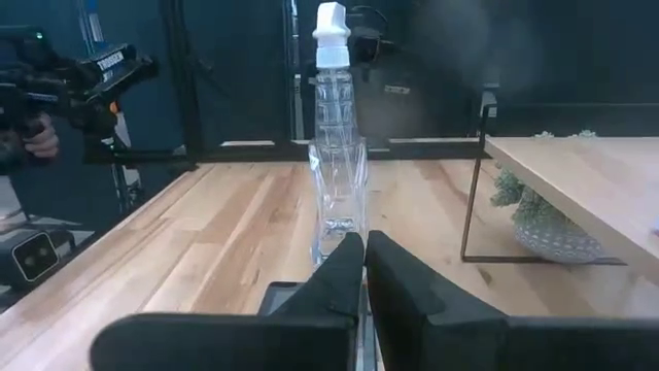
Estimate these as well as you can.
farther item, pixel (80,293) vs pixel (524,80): pixel (524,80)
point-to-point distance pixel (467,35)–pixel (371,205): 390 mm
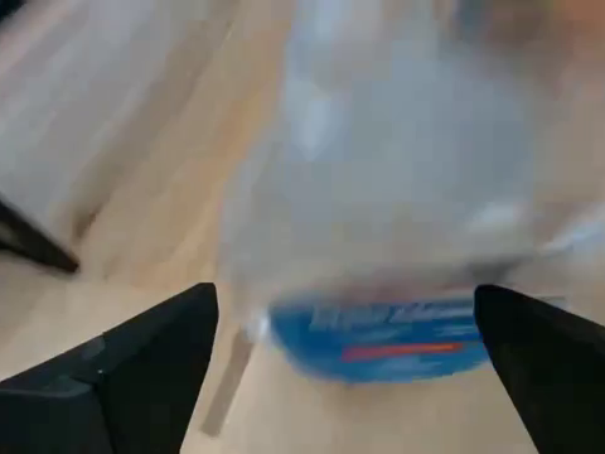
farther item, pixel (437,358) vs pixel (61,172): pixel (61,172)
point-to-point distance pixel (246,389)–pixel (437,358): 98 mm
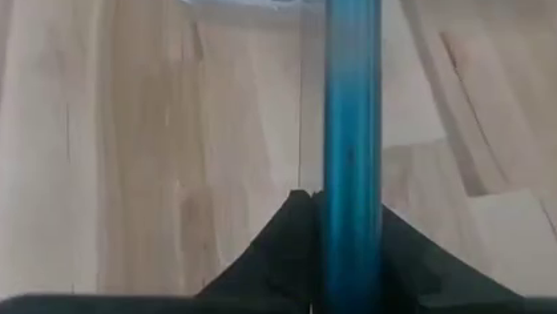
point-to-point distance pixel (52,8)–pixel (52,63): 38 mm
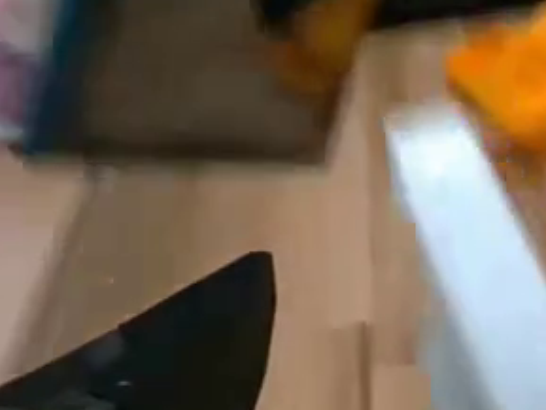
point-to-point distance pixel (401,318)–pixel (203,246): 174 mm
